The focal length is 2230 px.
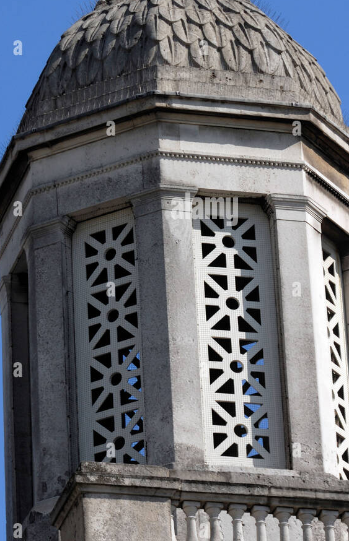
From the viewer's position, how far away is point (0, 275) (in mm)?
25267

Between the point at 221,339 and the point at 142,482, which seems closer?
the point at 142,482

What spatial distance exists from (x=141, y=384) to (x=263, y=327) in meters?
1.48

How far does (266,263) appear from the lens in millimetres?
23506

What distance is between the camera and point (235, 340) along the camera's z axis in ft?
75.5

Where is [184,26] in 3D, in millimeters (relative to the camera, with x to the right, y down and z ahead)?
(108, -2672, 24387)

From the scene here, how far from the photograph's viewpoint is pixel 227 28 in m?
24.6

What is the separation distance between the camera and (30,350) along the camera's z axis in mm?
23616

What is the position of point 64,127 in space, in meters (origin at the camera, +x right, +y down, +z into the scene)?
(-1.18, -1.53, 23.89)

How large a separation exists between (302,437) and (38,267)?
136 inches

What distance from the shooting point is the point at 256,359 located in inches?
908

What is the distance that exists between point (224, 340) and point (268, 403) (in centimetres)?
81

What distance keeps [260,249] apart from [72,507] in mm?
4928

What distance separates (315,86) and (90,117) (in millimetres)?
2709

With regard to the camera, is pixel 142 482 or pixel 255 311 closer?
pixel 142 482

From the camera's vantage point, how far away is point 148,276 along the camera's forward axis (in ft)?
75.1

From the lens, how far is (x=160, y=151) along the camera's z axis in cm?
2330

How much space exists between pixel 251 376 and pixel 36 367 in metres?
2.26

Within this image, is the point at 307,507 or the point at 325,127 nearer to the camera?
the point at 307,507

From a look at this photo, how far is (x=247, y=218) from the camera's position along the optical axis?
2367 cm

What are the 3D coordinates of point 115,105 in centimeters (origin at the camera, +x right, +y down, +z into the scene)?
(-62, -175, 2355)
